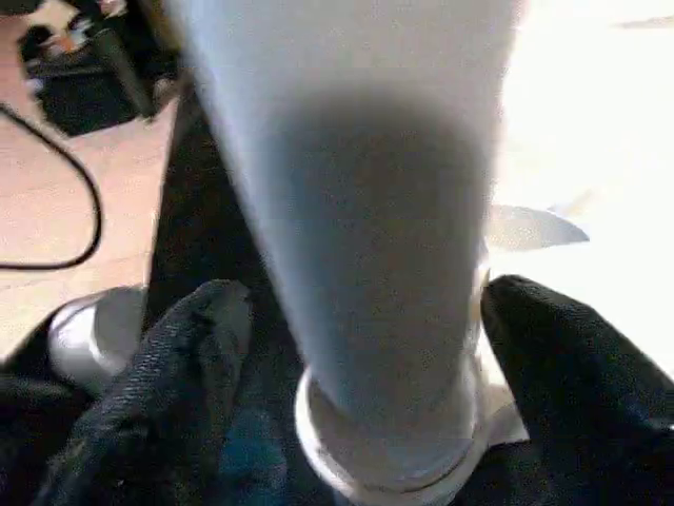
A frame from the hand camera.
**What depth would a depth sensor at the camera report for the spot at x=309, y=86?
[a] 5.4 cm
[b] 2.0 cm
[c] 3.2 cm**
[a]

